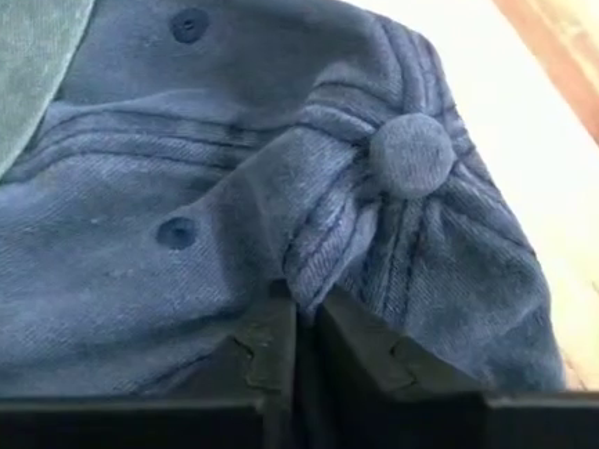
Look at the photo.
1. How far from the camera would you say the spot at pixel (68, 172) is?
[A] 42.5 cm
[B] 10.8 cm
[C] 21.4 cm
B
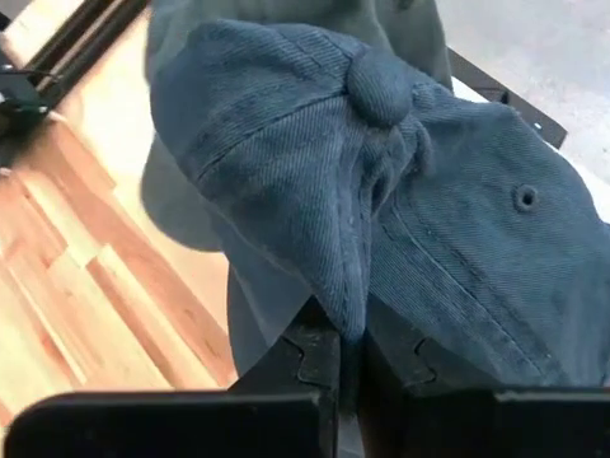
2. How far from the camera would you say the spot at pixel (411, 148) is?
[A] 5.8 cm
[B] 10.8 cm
B
